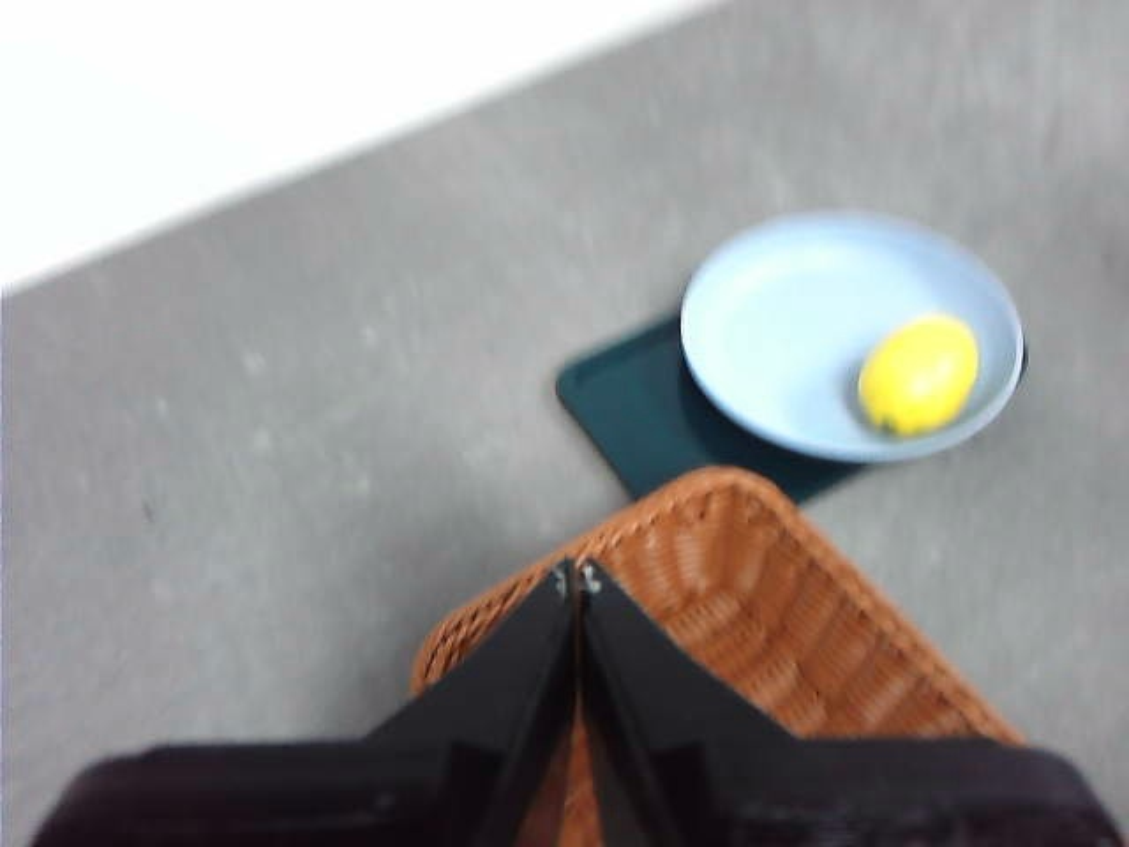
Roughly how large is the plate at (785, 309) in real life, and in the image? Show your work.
Real size ~ 20.5 cm
Opposite edges: (681, 337), (1022, 337)
Apparent size = 1022 - 681 = 341 px
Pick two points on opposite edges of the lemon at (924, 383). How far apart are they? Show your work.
Real size ~ 6.0 cm
Opposite edges: (898, 330), (945, 425)
Apparent size = sqrt((945 - 898)**2 + (425 - 330)**2) = 106 px
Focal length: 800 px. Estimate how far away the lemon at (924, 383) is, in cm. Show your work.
Depth = focal length * real size / apparent size = 800 * 6.0 / 106 = 45.3 cm
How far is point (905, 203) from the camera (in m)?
0.62
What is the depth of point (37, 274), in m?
0.63
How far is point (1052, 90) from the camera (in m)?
0.69
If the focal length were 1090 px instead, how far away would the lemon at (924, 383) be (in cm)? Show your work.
Depth = focal length * real size / apparent size = 1090 * 6.0 / 106 = 61.7 cm
